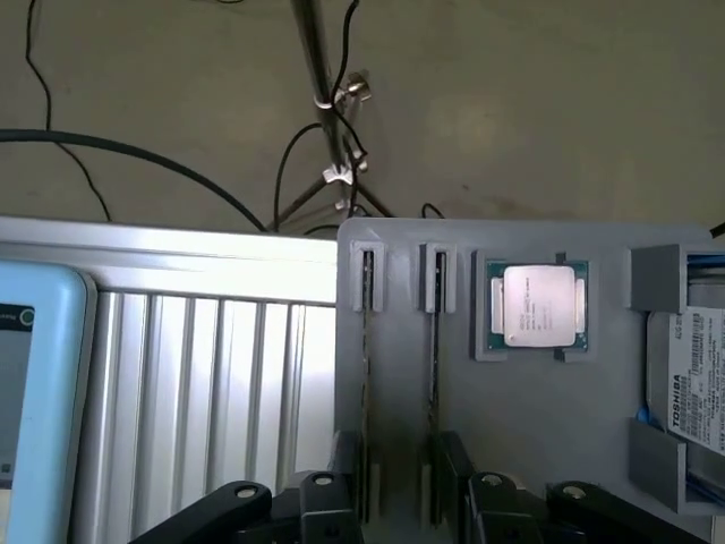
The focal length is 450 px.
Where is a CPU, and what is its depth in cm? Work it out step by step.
Position in the image: (538, 308)
Edges: (491, 305), (586, 305)
Size in the image = 586 − 491 = 95 px
Real size ≈ 5.0 cm
Depth = focal length × real size / size in the image = 450 × 5.0 / 95 = 23.7 cm
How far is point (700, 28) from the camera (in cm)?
114.0
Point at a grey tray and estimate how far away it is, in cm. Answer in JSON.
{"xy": [532, 419], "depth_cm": 24.2}
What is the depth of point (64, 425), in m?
0.22
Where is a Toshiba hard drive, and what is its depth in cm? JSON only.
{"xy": [691, 384], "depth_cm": 20.4}
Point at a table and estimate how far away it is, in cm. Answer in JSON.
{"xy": [216, 384], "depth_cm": 25.2}
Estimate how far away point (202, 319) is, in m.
0.25
